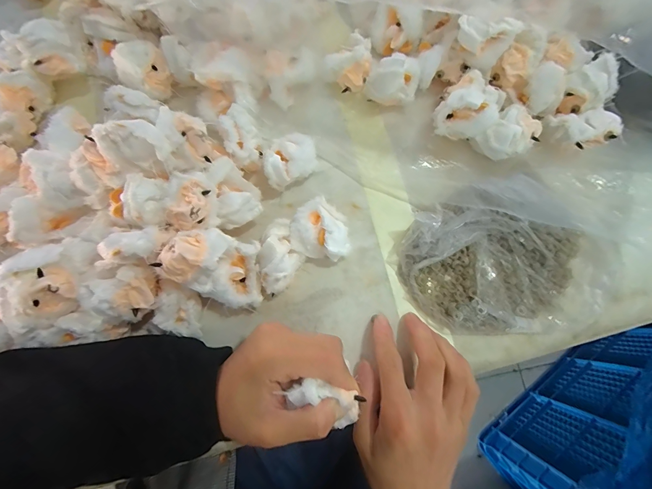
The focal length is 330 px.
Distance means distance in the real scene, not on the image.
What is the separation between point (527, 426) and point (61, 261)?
3.397ft

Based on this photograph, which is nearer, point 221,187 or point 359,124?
point 221,187

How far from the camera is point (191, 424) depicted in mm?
245

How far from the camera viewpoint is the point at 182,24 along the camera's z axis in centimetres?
36.5

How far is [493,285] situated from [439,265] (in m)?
0.05

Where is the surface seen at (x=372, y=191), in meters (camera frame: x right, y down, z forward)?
(0.050, -0.057, 0.350)

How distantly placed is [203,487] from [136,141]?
0.38 m

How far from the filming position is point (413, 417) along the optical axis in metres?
0.25

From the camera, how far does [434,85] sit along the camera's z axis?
36.5 centimetres

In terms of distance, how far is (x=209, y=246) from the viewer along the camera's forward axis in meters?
0.26

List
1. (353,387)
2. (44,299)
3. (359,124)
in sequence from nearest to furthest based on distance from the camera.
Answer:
(353,387) → (44,299) → (359,124)

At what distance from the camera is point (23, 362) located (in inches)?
10.02

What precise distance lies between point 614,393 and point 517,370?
0.826 feet

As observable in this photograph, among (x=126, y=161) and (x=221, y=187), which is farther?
(x=221, y=187)

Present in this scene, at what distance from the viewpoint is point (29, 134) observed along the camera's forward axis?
34.1 centimetres

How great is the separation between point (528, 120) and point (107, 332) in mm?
435

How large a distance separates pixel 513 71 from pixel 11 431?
529mm

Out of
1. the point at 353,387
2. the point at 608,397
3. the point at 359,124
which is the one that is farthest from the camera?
the point at 608,397

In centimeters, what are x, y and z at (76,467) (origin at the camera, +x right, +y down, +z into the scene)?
(-17.6, 15.7, 23.1)

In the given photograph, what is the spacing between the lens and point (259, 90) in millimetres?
369

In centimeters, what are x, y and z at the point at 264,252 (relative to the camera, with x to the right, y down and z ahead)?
(-5.3, 0.7, 28.2)

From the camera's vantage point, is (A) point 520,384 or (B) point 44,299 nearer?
(B) point 44,299

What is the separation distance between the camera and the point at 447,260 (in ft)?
1.05
